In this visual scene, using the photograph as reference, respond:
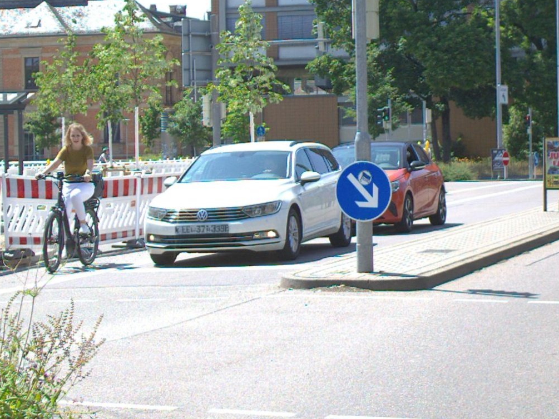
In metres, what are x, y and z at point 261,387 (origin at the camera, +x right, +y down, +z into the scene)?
(-0.11, 1.08, 11.69)

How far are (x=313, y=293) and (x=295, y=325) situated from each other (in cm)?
310

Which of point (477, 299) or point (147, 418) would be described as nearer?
point (147, 418)

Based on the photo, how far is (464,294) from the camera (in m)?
18.3

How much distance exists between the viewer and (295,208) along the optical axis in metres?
23.0

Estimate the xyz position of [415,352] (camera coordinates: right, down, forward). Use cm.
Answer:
(96, 101, 1361)

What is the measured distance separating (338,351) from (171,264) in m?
10.3

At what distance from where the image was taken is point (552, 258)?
23135mm

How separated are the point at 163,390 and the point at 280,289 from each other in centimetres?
759

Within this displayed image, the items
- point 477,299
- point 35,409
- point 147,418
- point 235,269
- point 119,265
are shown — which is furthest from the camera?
point 119,265

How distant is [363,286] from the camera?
60.0ft

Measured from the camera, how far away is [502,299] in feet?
58.1

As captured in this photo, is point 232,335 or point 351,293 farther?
point 351,293

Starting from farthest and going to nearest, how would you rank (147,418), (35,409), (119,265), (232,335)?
(119,265) → (232,335) → (147,418) → (35,409)

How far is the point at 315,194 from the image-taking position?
23.8m

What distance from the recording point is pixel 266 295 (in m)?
18.3

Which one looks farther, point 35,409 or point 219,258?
point 219,258

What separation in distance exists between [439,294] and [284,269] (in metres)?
3.98

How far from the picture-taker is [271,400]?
1110 centimetres

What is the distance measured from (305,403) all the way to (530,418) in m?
1.35

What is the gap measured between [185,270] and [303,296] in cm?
476

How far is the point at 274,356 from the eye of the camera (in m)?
13.4

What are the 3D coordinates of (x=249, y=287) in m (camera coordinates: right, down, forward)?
(-0.31, 0.80, 19.87)
